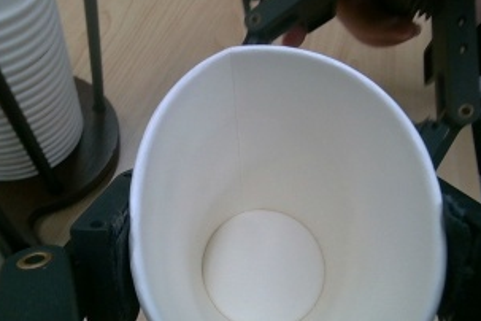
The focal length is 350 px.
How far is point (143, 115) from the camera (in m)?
0.248
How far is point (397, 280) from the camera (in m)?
0.075
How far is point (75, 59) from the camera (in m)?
0.261
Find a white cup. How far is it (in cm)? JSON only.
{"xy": [288, 251], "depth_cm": 12.3}
